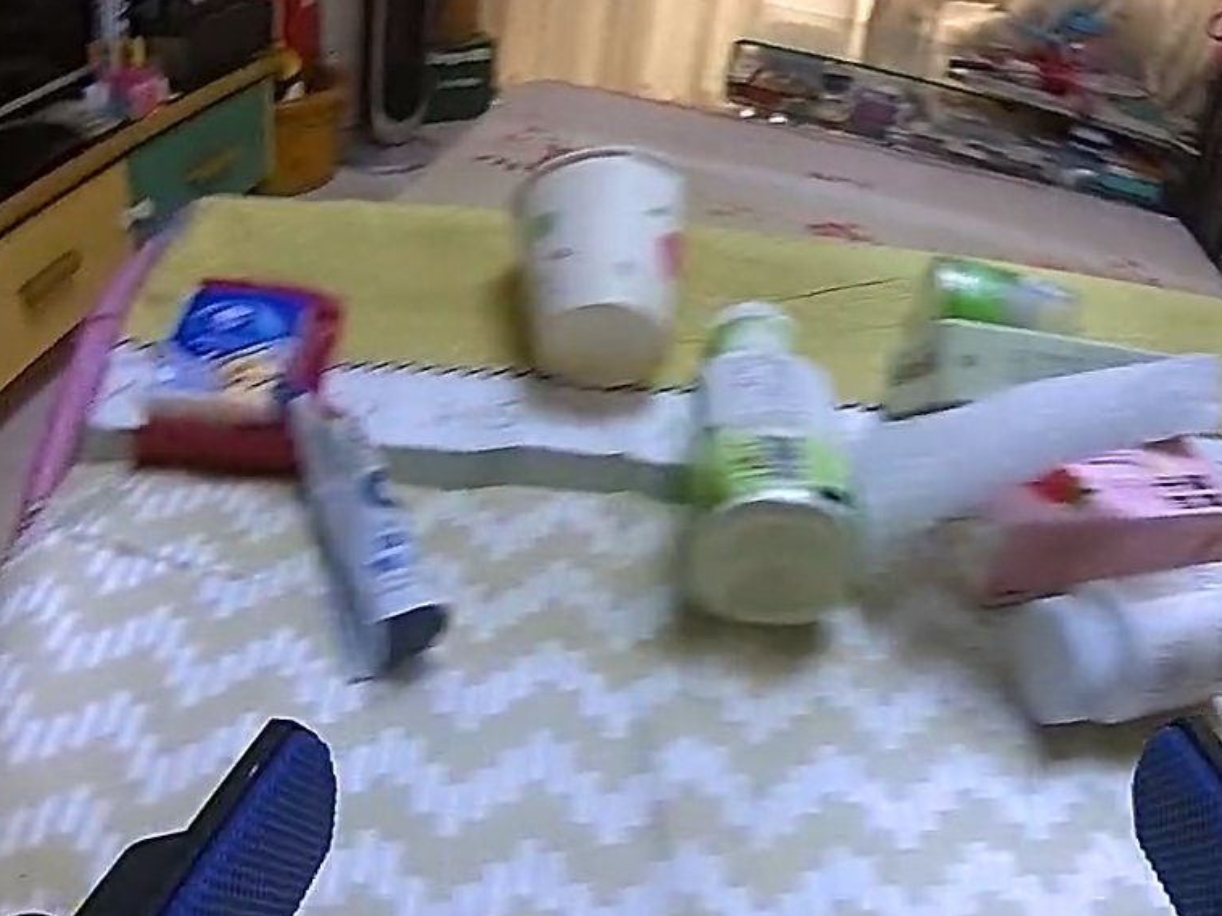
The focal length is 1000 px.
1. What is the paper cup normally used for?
Holding drinks
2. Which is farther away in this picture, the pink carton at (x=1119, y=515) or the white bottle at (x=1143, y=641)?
pink carton
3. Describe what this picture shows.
A slightly blurry view from a gripper shows a cup, bottles, boxes and other household items on a covered surface in a room with drawers and curtains.
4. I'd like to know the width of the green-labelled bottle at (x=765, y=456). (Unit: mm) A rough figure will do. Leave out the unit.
52
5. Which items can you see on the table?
There is a paper cup, a green and white bottle, a pink box, a red and blue package, a tube-like item with a dark end, and some white and green containers.
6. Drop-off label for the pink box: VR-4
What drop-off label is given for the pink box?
The drop-off label for the pink box is VR-4.
